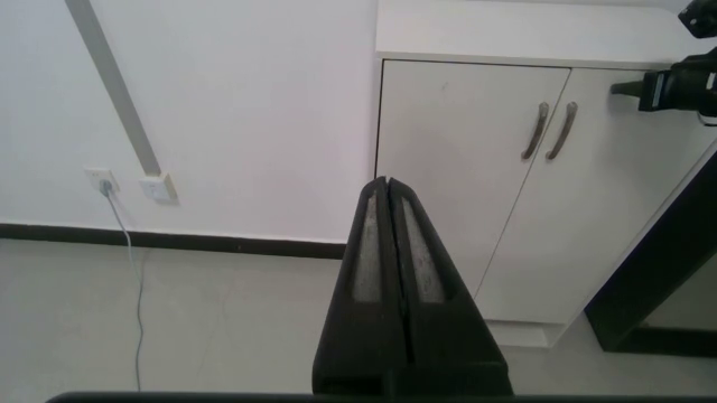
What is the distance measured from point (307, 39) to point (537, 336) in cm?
83.9

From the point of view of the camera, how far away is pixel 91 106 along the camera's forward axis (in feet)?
2.52

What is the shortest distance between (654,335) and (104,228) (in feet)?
4.67

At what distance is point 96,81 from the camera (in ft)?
2.38

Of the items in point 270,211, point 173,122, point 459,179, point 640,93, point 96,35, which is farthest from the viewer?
point 270,211

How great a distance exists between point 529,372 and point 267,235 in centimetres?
73.2

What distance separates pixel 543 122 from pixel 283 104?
1.594 ft

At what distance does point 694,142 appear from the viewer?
0.48 m

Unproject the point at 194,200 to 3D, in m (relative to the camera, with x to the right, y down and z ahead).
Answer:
(-0.415, -0.015, 0.939)

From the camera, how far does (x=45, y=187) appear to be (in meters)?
0.94

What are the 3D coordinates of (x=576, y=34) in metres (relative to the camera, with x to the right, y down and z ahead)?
(0.284, -0.225, 0.481)

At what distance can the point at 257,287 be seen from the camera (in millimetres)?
984

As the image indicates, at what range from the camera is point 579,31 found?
19.29 inches

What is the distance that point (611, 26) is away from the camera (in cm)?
51.4

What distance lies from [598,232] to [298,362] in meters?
0.67

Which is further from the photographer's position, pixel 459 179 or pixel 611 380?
pixel 611 380

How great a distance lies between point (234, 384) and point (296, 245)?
1.218 feet

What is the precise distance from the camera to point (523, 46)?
437 millimetres

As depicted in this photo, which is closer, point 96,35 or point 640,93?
point 640,93

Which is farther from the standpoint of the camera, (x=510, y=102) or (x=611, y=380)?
(x=611, y=380)

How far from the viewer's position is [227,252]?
3.462 ft

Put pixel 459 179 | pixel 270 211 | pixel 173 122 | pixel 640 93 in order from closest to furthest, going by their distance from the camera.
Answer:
pixel 640 93 → pixel 459 179 → pixel 173 122 → pixel 270 211

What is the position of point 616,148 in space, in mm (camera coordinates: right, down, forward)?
(343, -78, 491)
